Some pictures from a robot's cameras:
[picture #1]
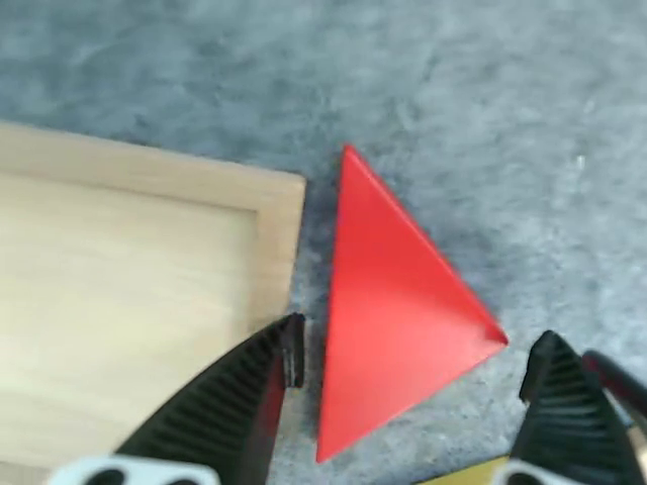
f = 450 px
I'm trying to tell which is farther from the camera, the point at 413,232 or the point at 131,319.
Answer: the point at 131,319
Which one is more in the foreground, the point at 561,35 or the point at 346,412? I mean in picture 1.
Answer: the point at 561,35
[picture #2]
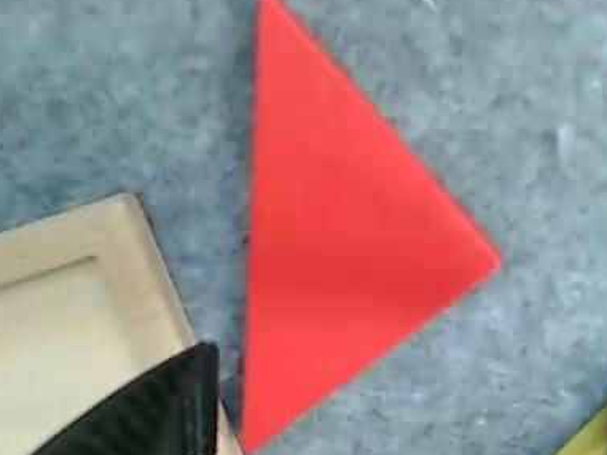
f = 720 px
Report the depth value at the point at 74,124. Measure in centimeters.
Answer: roughly 14.5 cm
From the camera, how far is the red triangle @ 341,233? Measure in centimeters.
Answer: roughly 14.3 cm
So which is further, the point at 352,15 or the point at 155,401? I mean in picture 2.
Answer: the point at 352,15
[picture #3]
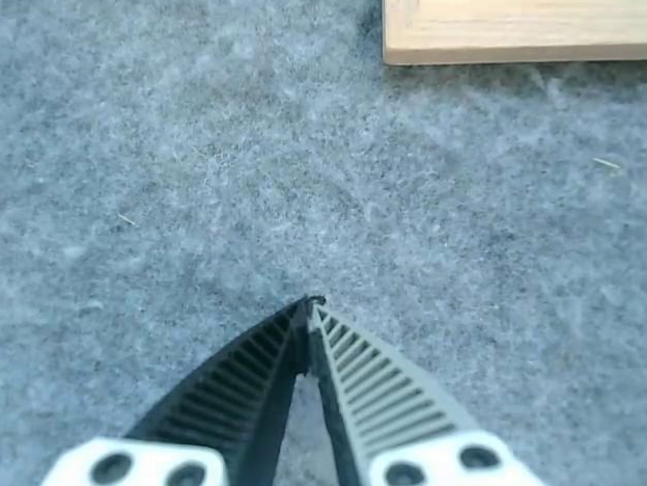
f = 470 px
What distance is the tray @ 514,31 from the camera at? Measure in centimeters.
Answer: roughly 12.8 cm
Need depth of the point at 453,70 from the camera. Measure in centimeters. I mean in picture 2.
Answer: roughly 13.8 cm
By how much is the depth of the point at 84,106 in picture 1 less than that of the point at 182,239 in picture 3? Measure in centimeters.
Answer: 2.2 cm
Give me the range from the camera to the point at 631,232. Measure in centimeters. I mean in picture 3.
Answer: roughly 13.0 cm
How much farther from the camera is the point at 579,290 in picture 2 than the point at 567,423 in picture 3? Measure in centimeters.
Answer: 2.4 cm
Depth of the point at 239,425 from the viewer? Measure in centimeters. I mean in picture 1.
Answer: roughly 8.5 cm
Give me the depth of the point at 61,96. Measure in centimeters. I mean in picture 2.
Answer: roughly 14.3 cm
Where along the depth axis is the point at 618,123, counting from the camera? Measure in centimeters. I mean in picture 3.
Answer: roughly 13.3 cm
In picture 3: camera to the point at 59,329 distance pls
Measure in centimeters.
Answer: roughly 13.4 cm
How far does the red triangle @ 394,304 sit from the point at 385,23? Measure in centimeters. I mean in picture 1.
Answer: roughly 6.7 cm
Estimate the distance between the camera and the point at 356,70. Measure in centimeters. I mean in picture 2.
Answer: roughly 13.9 cm
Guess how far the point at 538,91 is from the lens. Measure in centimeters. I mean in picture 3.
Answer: roughly 13.5 cm
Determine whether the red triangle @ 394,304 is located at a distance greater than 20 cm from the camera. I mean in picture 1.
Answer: no
